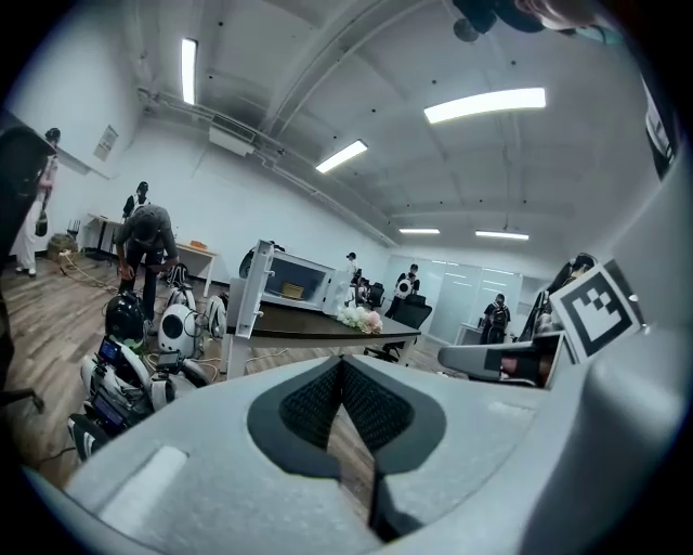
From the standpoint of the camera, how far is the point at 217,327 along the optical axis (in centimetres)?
143.5

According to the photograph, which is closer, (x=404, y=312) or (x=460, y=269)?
(x=404, y=312)

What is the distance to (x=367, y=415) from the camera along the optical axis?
0.073 metres

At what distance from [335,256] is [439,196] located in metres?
3.377

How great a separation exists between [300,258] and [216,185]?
3659 millimetres

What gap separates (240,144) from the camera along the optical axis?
240.9cm

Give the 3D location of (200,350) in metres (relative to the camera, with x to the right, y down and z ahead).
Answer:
(-1.284, 0.670, 1.100)

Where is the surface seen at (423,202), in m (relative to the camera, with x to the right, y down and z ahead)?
(2.322, -2.166, 4.315)

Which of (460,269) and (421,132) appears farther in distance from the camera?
(460,269)

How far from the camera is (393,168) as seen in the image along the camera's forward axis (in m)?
3.400

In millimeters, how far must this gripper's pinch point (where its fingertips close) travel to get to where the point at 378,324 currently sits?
728

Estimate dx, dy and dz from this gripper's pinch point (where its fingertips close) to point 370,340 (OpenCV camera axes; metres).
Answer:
(0.122, 0.278, 0.679)

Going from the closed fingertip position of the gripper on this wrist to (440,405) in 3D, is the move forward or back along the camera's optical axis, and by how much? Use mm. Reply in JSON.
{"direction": "back", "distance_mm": 61}

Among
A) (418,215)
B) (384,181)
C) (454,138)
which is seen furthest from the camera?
(418,215)

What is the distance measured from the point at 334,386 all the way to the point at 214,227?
4037 millimetres

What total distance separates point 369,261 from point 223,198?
456.8 centimetres

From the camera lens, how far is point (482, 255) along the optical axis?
12.773 ft

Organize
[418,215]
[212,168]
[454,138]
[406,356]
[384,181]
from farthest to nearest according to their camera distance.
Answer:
[418,215] > [384,181] > [212,168] > [454,138] > [406,356]

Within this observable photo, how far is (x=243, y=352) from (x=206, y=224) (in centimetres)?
367.4

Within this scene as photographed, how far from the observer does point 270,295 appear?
73.0 centimetres

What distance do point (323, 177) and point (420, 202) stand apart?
2.867 m

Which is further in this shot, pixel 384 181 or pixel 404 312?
pixel 384 181

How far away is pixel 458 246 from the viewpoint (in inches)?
175.51

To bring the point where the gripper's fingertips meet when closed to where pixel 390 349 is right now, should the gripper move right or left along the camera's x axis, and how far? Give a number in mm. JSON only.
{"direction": "right", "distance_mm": 623}

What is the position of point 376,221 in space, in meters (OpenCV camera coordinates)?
(1.008, -1.746, 5.093)

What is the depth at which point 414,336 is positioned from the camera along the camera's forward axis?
108.8 centimetres

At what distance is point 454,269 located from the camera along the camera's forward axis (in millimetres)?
4389
